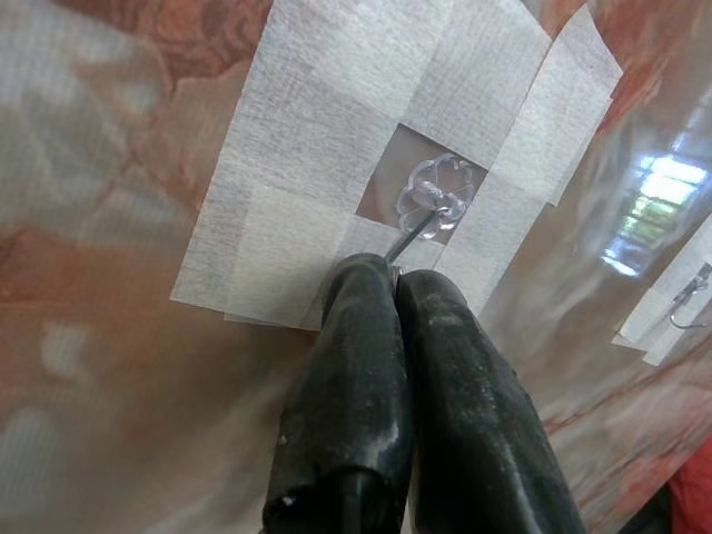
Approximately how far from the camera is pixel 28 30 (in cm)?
6.4

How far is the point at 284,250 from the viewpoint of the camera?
0.336 ft

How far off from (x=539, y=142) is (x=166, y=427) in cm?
12.3

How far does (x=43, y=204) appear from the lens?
7.6 centimetres

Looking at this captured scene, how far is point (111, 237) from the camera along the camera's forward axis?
0.083 m

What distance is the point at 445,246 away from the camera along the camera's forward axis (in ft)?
0.417

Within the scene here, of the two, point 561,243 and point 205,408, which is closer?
point 205,408

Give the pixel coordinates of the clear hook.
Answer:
[436,199]

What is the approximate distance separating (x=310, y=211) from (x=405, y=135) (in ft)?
0.090

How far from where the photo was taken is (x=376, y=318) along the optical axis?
0.080 m

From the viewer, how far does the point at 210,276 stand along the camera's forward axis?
0.319 feet

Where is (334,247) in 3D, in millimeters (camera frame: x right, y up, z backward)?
(-4, 3, -108)

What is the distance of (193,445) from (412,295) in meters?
0.072

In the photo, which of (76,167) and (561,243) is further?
(561,243)

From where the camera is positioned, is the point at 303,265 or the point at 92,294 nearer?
the point at 92,294

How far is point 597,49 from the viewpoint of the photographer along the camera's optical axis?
0.380ft

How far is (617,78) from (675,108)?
0.125ft

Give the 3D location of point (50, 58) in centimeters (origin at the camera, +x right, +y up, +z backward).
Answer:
(-4.5, 3.0, -6.7)
